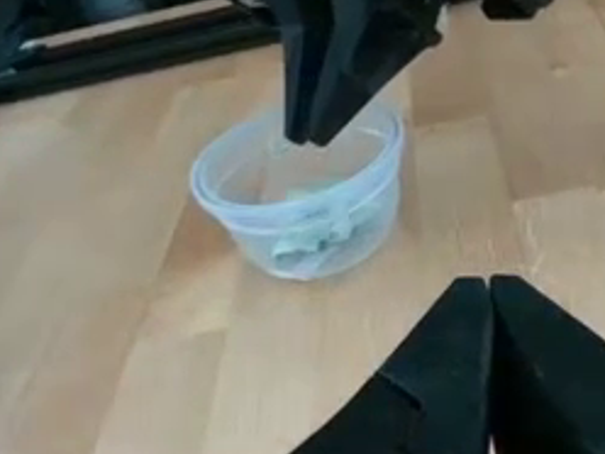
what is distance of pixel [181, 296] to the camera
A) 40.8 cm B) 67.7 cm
A
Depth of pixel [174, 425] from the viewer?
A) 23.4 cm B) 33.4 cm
B
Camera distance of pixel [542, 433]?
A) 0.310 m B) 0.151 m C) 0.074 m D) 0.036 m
C
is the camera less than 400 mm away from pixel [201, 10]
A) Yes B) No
B
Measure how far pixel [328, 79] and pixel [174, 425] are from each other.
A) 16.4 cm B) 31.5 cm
A
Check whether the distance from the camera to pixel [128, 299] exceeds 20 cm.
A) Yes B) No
A
